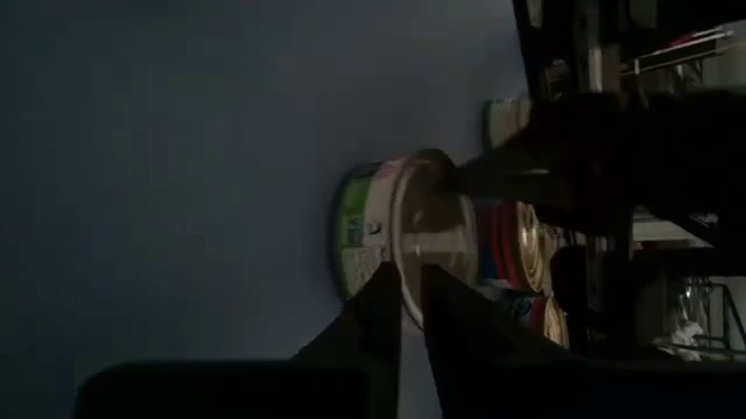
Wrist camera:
- Is the can at column 402, row 220 beyond where the jaws end up after a 2.7 cm advance along their pointing direction? (yes/no)
- Yes
